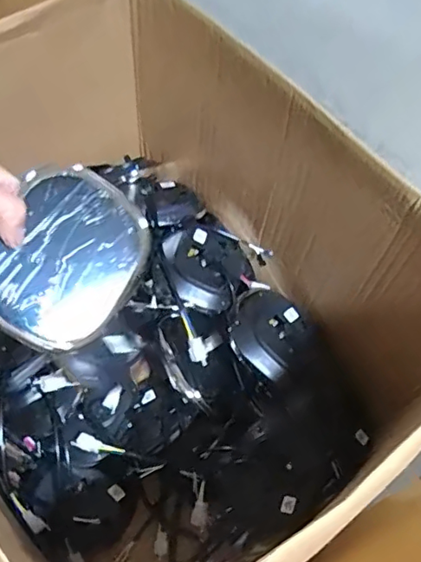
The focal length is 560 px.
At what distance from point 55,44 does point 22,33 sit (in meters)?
0.038

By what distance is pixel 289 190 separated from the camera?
734 millimetres

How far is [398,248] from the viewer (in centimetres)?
60.1

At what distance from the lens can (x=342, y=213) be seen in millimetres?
669

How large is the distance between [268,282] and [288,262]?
58 millimetres

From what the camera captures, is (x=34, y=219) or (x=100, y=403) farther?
(x=100, y=403)

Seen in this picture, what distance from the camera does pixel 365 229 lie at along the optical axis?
2.102 feet

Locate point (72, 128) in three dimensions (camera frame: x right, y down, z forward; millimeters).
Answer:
(-190, -203, 792)

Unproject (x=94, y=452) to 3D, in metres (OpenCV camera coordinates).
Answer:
(-0.150, 0.222, 0.696)

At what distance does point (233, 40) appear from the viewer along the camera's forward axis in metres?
0.660

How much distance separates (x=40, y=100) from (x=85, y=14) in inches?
4.63

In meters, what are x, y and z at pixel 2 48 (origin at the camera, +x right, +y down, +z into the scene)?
(-0.235, -0.256, 0.661)

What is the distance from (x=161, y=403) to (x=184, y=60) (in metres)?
0.436

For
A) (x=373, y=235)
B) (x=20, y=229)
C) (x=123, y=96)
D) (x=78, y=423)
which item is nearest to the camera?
(x=20, y=229)

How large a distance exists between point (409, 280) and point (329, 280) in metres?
0.146

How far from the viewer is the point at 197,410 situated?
74.4 centimetres

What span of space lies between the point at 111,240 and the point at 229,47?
1.070 feet

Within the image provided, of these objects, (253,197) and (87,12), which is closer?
(87,12)

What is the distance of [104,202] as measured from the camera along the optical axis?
0.456 m

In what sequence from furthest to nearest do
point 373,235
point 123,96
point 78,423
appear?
1. point 123,96
2. point 78,423
3. point 373,235

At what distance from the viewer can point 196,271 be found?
0.761m

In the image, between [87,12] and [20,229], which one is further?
[87,12]

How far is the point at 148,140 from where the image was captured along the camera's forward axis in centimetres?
85.6
